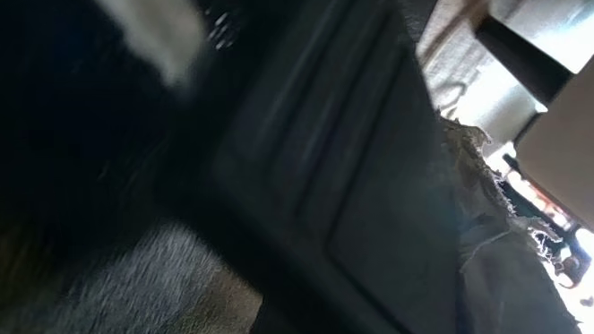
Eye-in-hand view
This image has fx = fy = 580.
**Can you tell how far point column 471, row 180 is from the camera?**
19.7 cm.

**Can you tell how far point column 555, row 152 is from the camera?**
64.9 cm.

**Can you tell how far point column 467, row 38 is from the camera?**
58.5 cm.

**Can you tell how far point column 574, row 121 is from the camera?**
63.0 cm.

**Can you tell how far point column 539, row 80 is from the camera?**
66.0 cm.

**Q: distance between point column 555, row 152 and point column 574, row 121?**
4.2 cm.

